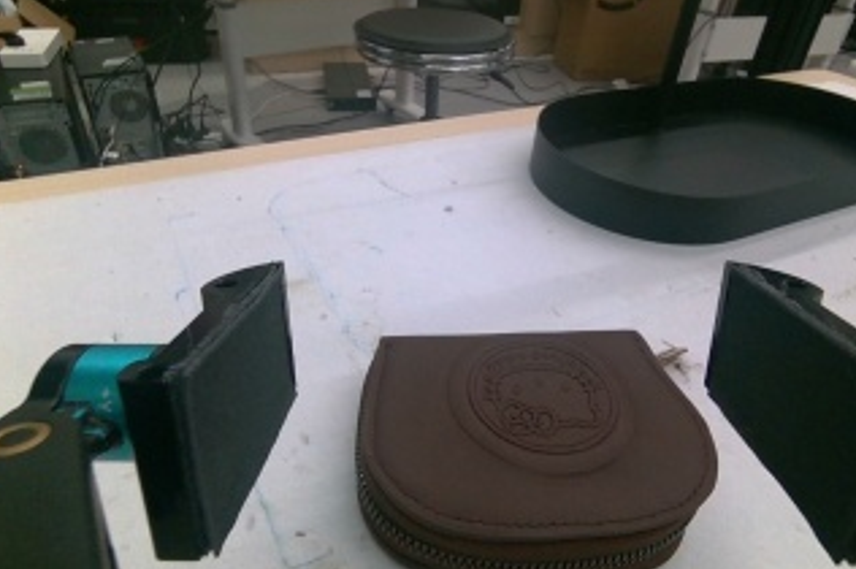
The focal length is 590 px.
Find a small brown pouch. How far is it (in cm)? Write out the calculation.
Position in the image: (540, 453)
Endpoints: (357, 463), (712, 453)
Span in the image = sqrt((712 - 357)^2 + (463 - 453)^2) = 355 px
Real span: about 10.7 cm
Depth = focal length * real span / span in the image = 590 * 10.7 / 355 = 17.8 cm
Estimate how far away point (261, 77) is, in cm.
233.9
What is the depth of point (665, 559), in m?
0.173
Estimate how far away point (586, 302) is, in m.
0.278
